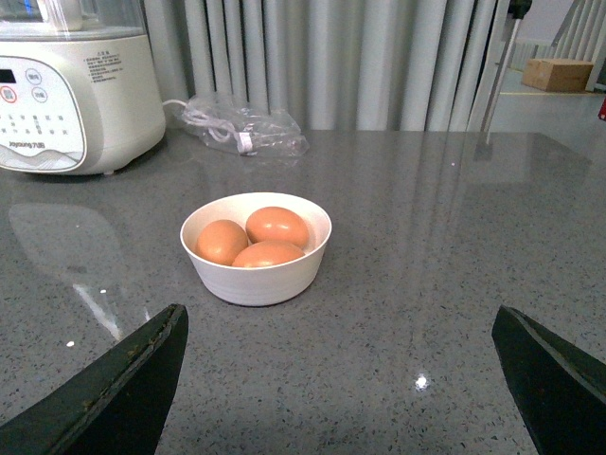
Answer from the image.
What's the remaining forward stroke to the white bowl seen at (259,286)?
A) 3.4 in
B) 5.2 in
B
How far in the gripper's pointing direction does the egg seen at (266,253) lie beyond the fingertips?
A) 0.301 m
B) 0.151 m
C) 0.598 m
B
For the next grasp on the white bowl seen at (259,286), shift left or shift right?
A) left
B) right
A
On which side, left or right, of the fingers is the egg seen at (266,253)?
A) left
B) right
A
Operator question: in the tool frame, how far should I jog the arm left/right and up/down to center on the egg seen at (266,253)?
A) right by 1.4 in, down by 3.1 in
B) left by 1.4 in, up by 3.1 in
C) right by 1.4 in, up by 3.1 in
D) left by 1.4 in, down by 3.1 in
D
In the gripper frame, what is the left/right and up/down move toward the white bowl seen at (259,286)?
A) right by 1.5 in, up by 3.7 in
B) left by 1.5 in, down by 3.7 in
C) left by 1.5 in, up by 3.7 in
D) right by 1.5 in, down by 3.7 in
B
